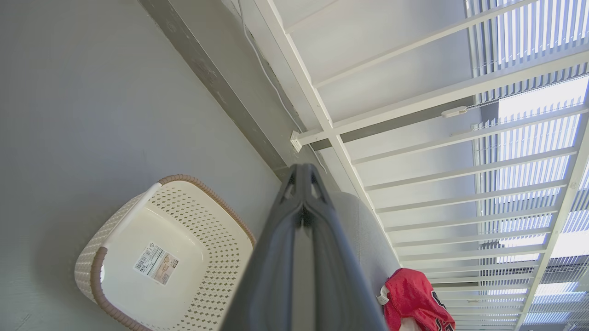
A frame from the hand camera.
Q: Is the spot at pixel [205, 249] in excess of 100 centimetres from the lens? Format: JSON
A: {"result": false}
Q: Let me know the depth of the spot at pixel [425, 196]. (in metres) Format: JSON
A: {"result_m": 1.249}
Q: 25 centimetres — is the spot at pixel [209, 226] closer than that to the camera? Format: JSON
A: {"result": false}
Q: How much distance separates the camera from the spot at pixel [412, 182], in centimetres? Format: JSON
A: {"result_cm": 101.6}
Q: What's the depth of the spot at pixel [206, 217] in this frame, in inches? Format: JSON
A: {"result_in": 18.9}
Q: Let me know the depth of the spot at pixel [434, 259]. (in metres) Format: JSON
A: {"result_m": 1.506}
